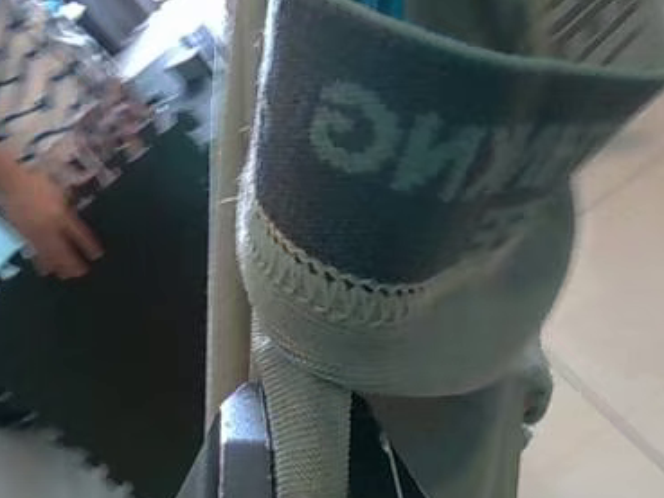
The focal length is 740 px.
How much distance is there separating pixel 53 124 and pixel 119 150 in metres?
0.109

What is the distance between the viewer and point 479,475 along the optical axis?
11.9cm

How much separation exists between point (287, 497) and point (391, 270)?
2.6 centimetres

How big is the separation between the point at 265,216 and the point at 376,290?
14mm

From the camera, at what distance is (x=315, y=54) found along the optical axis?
0.213 feet

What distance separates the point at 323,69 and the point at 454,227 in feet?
0.083

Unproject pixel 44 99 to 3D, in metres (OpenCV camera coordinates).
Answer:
(-0.401, -0.208, 0.997)

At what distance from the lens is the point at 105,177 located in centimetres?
96.1

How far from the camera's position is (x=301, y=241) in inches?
2.91

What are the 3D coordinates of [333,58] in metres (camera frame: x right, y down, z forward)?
(0.000, -0.016, 0.065)

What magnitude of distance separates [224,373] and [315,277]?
44 mm

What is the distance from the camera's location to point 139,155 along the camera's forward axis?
941 mm

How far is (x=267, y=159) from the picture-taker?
0.072m

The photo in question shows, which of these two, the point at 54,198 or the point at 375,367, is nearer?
the point at 375,367

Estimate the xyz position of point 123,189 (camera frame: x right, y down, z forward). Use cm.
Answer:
(-27.6, -7.9, 95.3)

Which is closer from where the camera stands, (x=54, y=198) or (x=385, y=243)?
(x=385, y=243)

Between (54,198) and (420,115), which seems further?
(54,198)

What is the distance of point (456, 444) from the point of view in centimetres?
11.6

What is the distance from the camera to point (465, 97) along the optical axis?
69 mm

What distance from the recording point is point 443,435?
4.51 inches
